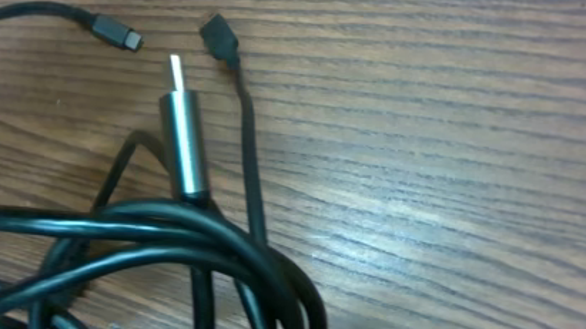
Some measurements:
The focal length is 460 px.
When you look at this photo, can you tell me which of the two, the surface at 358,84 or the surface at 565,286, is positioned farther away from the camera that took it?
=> surface at 358,84
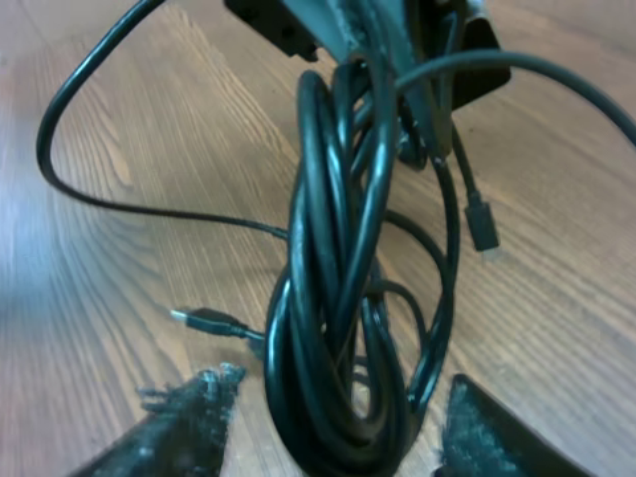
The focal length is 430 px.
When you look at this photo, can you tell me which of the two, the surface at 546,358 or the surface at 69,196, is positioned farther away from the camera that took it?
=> surface at 69,196
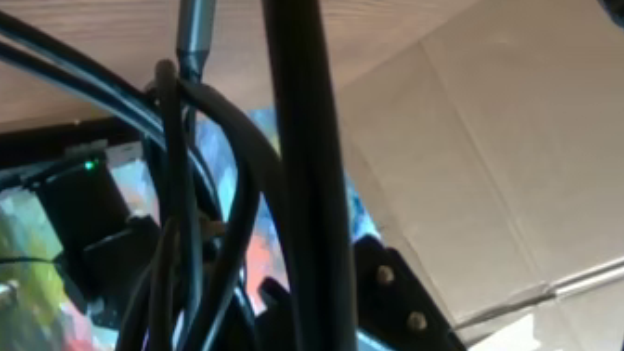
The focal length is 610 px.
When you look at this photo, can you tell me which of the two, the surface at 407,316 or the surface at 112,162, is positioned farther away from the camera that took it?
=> surface at 112,162
